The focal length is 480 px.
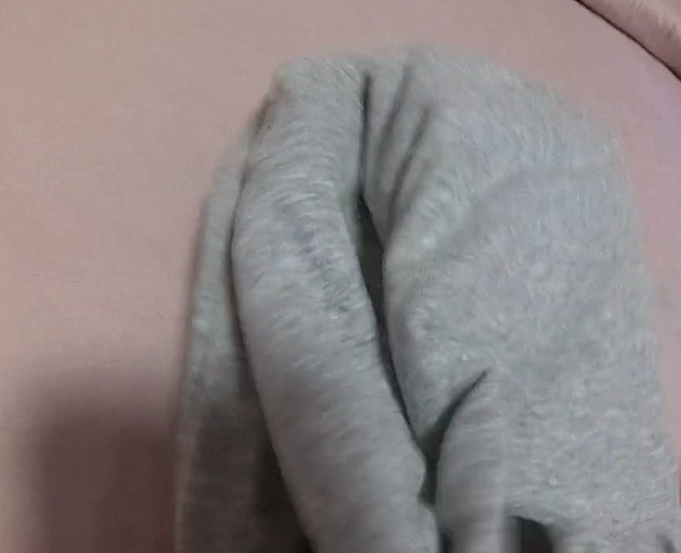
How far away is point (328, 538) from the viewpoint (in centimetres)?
8.5

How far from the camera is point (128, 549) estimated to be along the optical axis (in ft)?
0.357

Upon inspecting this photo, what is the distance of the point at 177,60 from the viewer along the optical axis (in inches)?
8.11

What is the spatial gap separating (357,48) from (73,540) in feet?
0.880

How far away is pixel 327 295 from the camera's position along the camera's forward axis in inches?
5.10

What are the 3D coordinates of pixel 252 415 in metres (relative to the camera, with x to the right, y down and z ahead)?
(-0.027, 0.040, 0.135)

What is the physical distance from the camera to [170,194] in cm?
17.2

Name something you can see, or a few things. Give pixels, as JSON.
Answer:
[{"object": "grey knit garment", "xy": [456, 322]}, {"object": "lilac bed sheet", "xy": [8, 206]}]

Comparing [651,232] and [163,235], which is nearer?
[163,235]

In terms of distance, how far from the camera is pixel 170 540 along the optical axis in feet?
0.376

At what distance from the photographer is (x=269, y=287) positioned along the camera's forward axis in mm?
132

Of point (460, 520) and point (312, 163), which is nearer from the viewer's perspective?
point (460, 520)

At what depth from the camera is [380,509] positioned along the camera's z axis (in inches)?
3.36

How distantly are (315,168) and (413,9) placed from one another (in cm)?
22.9

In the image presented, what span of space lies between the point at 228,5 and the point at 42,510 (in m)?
0.254

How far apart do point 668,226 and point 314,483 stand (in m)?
0.364

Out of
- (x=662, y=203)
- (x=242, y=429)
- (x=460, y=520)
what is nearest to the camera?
(x=460, y=520)

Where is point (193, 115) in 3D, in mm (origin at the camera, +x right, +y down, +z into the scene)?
(-66, -71, 194)
